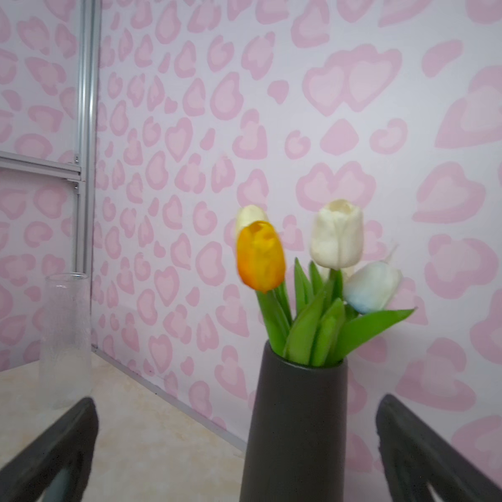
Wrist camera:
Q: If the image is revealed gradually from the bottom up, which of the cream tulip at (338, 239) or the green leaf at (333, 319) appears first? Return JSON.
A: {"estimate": "the green leaf"}
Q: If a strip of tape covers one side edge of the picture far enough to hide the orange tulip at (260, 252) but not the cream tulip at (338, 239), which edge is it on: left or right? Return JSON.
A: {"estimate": "left"}
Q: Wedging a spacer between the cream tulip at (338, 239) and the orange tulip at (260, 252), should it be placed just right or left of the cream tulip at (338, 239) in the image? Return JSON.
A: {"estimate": "left"}
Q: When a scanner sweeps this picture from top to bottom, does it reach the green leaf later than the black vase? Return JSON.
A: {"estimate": "no"}
